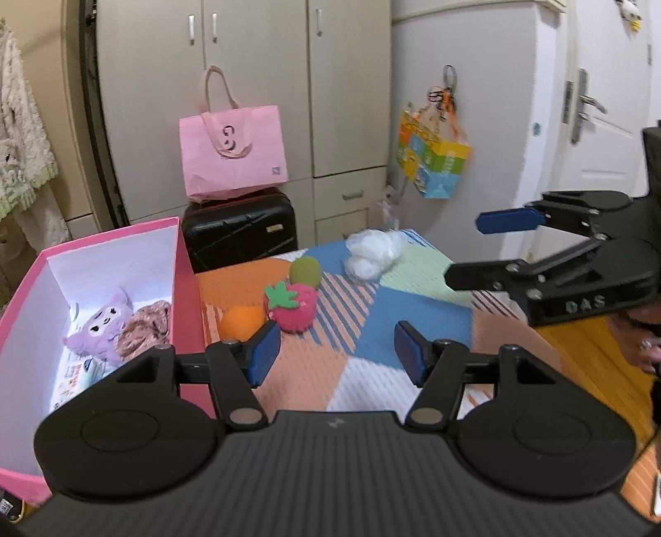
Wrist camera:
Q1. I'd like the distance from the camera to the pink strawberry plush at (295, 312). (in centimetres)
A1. 30.6 cm.

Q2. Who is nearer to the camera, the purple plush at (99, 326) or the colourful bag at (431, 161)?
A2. The purple plush is in front.

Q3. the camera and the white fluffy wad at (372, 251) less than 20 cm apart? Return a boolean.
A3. false

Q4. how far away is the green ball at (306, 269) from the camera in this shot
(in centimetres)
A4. It's about 36.9 cm away.

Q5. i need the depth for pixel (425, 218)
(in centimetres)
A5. The camera is 113.5 cm from pixel (425, 218).

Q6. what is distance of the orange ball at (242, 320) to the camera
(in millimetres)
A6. I'd say 292 mm.

